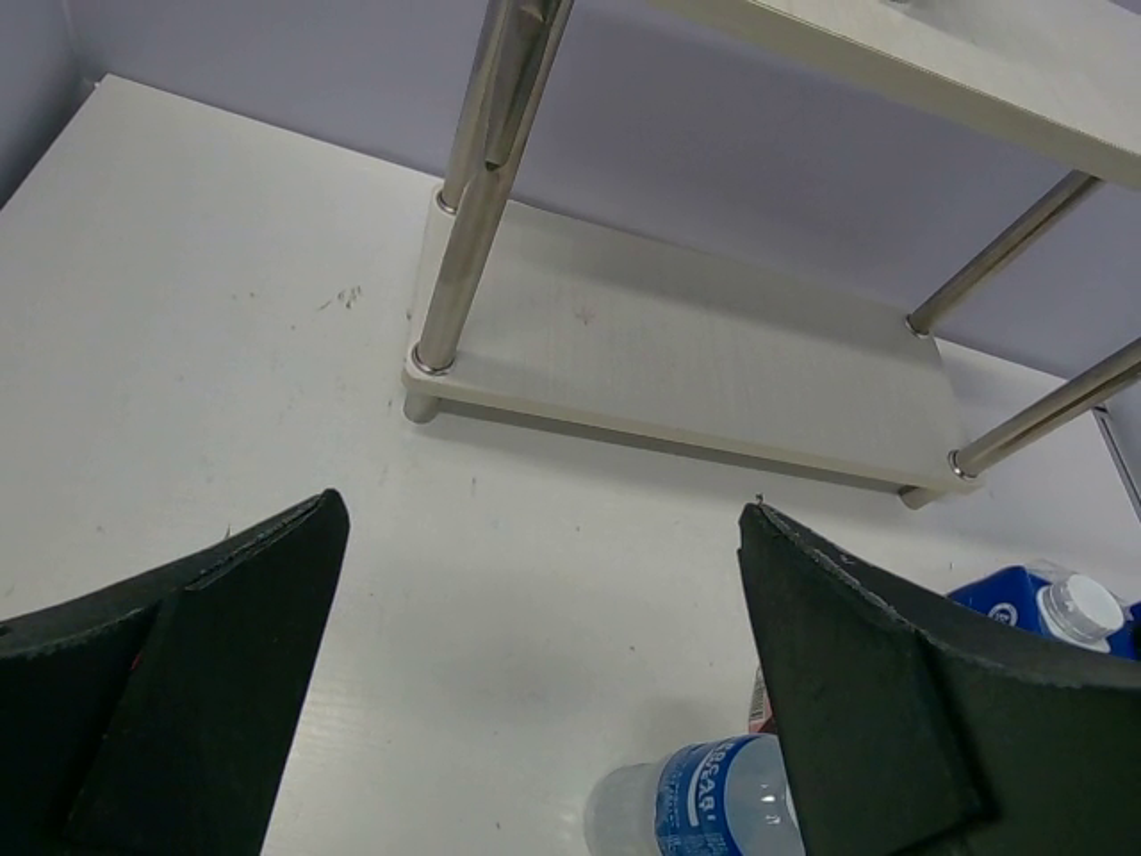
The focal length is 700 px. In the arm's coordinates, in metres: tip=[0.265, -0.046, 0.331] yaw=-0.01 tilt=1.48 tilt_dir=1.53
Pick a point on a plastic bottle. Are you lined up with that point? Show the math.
Plastic bottle: pixel (719, 798)
Going straight down, the gripper lands at: (369, 753)
Error right in the picture ≈ 0.138 m
Error up in the picture ≈ -0.031 m
Picture right, in the arm's axes = (cos(yaw), sin(yaw)) = (cos(-0.01), sin(-0.01)) = (1.000, -0.010)
Picture up, in the arm's axes = (-sin(yaw), cos(yaw)) = (0.010, 1.000)
Move = error right × picture right + error up × picture up = 0.138 × (1.000, -0.010) + (-0.031) × (0.010, 1.000) = (0.138, -0.032) m
Goal = tip + move = (0.265, -0.046) + (0.138, -0.032) = (0.403, -0.078) m
Length of the move = √(0.138² + (-0.032)²) = 0.142 m
Lined up (within 0.02 m)? 0.142 ≥ 0.02, so no
